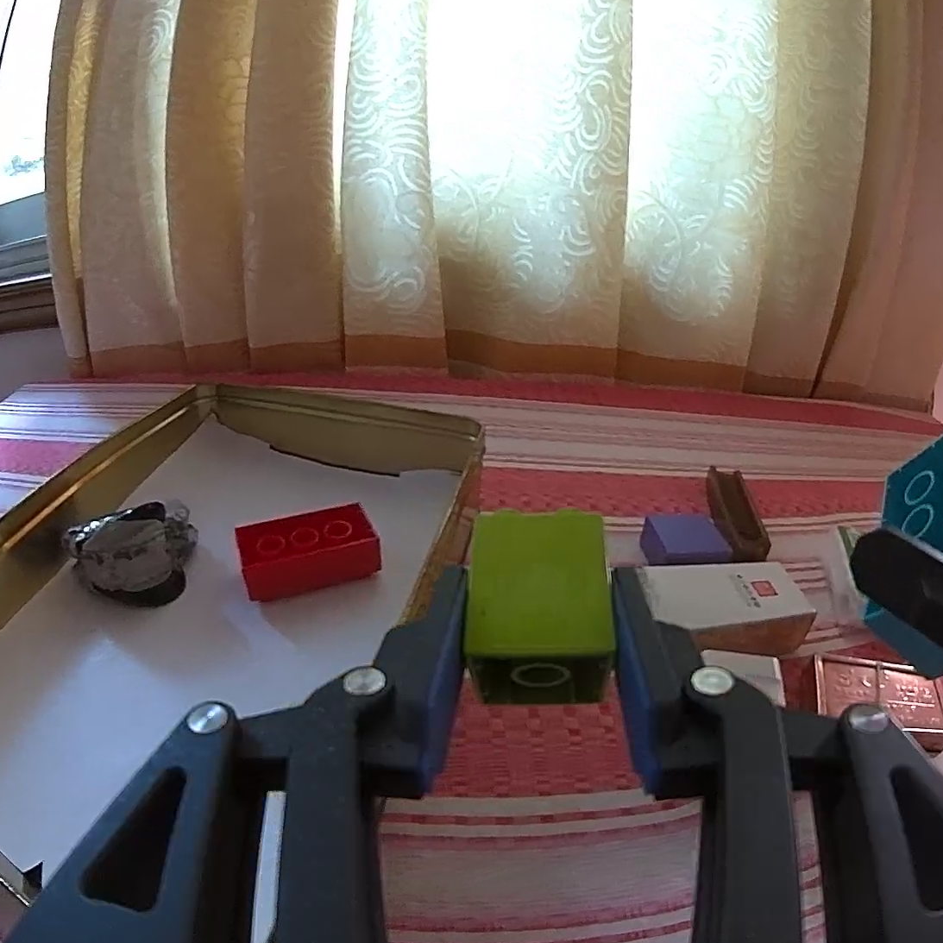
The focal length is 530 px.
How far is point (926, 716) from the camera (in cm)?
16.0
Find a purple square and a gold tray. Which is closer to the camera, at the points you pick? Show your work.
Purple square: pixel (674, 537), depth ~ 26.6 cm
Gold tray: pixel (338, 432), depth ~ 30.1 cm
Depths: 26.6 < 30.1
Closer: purple square
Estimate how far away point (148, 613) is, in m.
0.177
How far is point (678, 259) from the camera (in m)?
0.467
